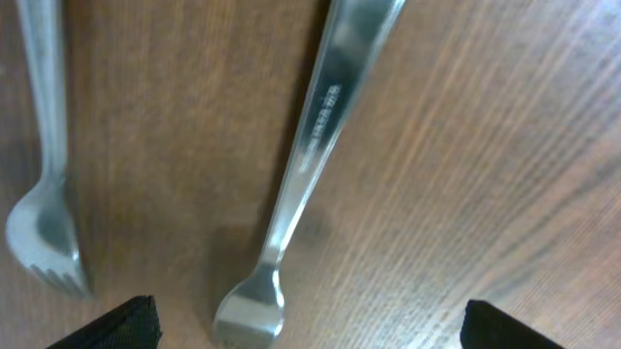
- Checking: how far is the surface at (13,240) from my camera right now? [mm] Number only.
= 137
- What is the direct line distance between the surface at (519,245) and the surface at (528,231)? [mm] Number only.
= 7
- Taking depth into account, what's the distance between the surface at (13,240) and the surface at (308,333)? [mm] Number only.
= 129
- The surface at (13,336) or the surface at (297,250): which one is nearer the camera?
= surface at (297,250)
- Depth reading at the surface at (528,231)? [mm] Number only.
= 135
- The surface at (308,333) vs the surface at (519,245): is the first one nearer the camera? (Y/N)
= N
- What's the distance from my viewpoint to the surface at (536,192)? [mm] Number only.
= 127
- What is the Euclidean distance between the surface at (297,250) and the surface at (13,336)? [mm] Number only.
= 169
